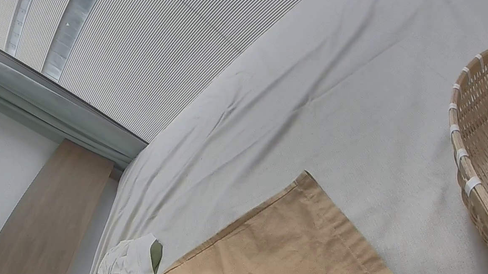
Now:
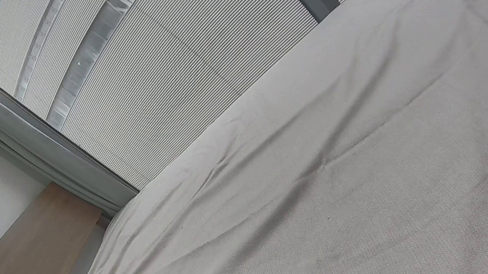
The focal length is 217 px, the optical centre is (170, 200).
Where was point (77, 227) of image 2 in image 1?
[94, 179]
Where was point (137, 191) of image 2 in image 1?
[146, 142]
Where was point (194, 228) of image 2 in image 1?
[213, 156]
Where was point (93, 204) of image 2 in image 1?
[106, 157]
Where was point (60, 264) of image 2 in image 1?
[82, 212]
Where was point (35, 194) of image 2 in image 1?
[51, 151]
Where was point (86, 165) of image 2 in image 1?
[98, 120]
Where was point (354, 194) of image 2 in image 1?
[328, 118]
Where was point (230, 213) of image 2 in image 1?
[241, 140]
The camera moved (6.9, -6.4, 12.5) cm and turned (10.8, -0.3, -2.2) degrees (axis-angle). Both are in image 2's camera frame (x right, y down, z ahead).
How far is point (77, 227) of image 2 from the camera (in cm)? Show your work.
Match in image 1: (94, 179)
Lens distortion: too large to triangulate
Estimated depth ≈ 122.6 cm
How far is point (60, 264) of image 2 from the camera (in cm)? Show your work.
Match in image 1: (82, 212)
Lens distortion: too large to triangulate
Estimated depth ≈ 103.3 cm
